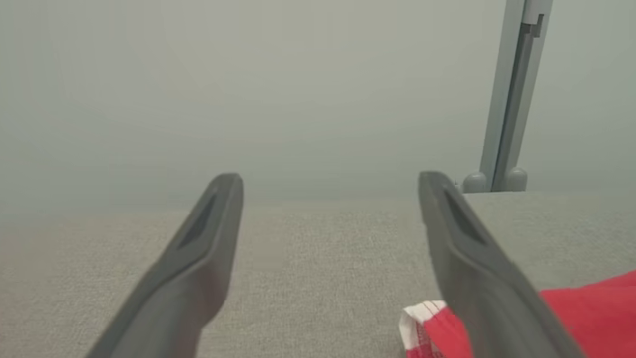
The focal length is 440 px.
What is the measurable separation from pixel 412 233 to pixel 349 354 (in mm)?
144

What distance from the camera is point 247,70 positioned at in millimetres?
648

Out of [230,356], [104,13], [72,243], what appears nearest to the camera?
[230,356]

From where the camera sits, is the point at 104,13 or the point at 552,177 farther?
the point at 552,177

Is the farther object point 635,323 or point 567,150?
point 567,150

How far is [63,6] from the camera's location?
0.588 meters

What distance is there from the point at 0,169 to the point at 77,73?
20.6 centimetres

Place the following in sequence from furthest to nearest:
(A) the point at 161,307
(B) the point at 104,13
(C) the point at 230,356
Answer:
1. (B) the point at 104,13
2. (C) the point at 230,356
3. (A) the point at 161,307

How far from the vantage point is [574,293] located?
0.766 feet

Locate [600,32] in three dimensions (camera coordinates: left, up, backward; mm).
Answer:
(-450, 232, -662)

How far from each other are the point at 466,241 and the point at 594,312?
0.188 meters

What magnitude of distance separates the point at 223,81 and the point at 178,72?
0.064m

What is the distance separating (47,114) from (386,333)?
60.5 cm

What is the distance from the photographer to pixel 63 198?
71.7 cm

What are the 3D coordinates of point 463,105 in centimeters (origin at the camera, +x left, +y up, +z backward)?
(-23.7, 11.9, -70.1)

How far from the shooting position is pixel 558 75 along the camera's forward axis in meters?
0.693

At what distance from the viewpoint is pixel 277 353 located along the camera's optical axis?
0.897 ft

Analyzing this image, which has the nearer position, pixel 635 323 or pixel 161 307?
pixel 161 307

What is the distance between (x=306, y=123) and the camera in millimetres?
693

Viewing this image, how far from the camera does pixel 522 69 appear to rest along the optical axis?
69.0 cm

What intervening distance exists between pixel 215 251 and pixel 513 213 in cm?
39.3

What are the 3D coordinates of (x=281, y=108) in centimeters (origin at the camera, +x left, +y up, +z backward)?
(5.5, 10.8, -67.9)

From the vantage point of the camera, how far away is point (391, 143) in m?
0.721
